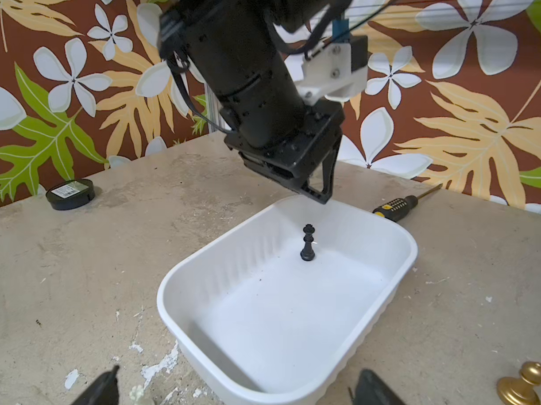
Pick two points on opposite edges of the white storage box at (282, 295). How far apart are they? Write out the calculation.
True span ≈ 16.5 cm
Opposite edges: (210, 243), (356, 348)
Span in pixels = sqrt((356 - 210)^2 + (348 - 243)^2) = 180 px
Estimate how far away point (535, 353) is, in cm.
26.3
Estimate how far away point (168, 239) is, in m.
0.45
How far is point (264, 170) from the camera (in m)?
0.27
